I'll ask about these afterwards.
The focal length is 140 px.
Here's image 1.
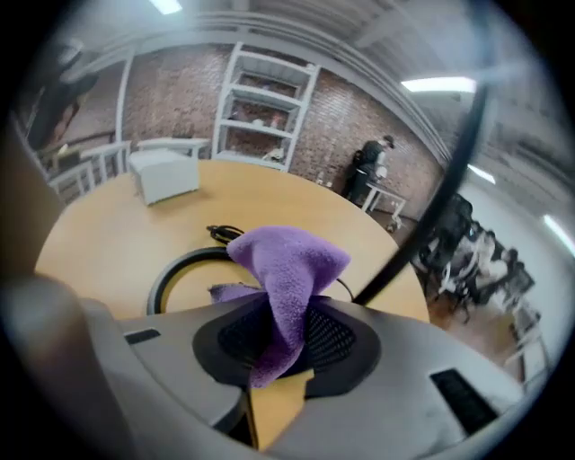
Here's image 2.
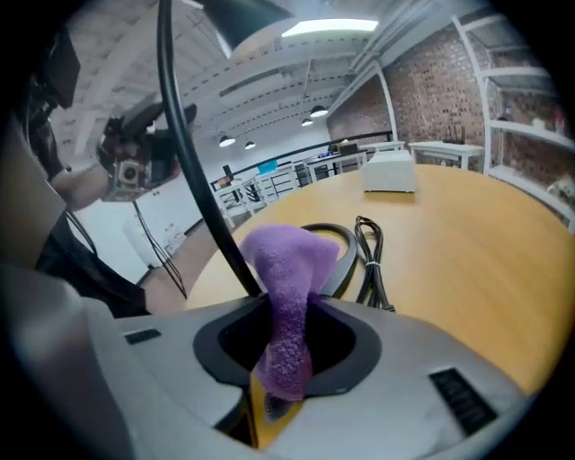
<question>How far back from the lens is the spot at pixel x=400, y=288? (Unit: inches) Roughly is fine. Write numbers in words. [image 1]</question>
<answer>Eight inches.</answer>
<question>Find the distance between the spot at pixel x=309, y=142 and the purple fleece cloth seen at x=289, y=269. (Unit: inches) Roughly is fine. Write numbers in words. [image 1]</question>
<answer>Ninety-six inches.</answer>
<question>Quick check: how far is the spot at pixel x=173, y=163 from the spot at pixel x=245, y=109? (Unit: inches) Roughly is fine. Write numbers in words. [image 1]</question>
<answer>Eighty-four inches.</answer>
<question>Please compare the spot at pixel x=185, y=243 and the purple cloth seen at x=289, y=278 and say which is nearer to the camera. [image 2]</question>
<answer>The purple cloth seen at x=289, y=278.</answer>
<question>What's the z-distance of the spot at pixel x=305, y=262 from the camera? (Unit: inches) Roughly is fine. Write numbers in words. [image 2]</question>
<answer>Four inches.</answer>
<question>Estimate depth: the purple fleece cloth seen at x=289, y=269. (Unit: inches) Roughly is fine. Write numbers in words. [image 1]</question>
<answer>Three inches.</answer>
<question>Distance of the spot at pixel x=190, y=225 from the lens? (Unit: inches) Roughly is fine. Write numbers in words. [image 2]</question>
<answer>One hundred thirty-two inches.</answer>
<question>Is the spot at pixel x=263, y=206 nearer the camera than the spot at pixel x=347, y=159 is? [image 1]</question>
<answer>Yes.</answer>
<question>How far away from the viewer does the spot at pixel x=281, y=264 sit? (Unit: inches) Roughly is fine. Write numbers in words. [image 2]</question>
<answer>Four inches.</answer>
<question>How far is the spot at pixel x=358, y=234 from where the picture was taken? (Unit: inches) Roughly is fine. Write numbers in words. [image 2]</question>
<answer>Seven inches.</answer>
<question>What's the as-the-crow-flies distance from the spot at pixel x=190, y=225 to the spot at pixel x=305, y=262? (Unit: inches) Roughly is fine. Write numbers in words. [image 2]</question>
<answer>One hundred seventy inches.</answer>
